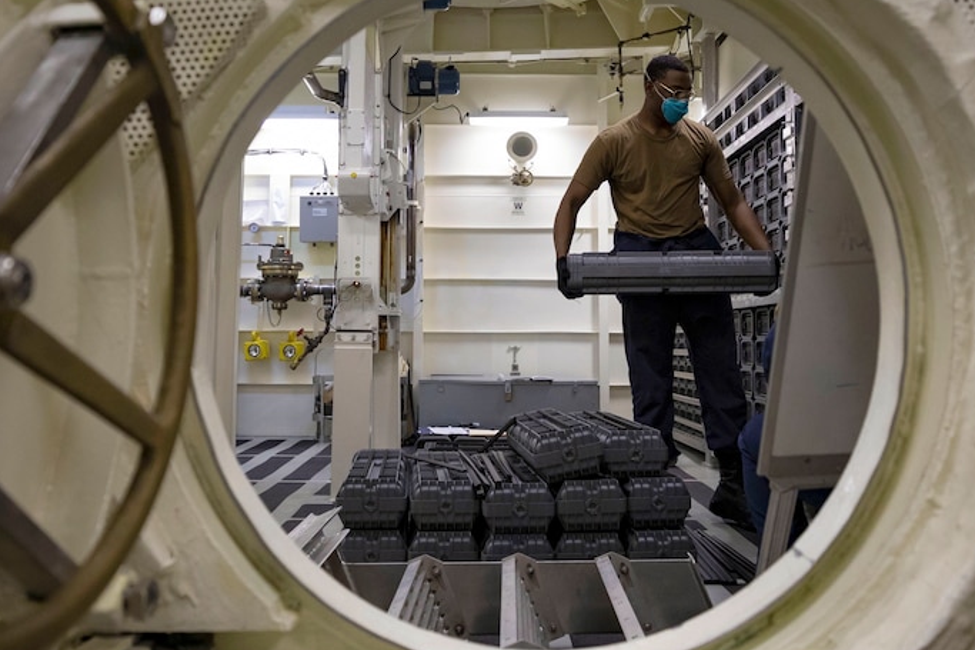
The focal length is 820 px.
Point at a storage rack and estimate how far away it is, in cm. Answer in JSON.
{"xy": [770, 197], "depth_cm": 324.1}
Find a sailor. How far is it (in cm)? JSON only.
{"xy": [670, 222], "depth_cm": 312.3}
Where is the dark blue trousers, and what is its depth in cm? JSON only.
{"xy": [703, 347], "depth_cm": 296.4}
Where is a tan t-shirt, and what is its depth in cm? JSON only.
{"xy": [654, 176], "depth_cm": 312.8}
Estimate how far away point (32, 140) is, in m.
1.08
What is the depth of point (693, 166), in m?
3.12
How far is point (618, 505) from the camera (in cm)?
265.8
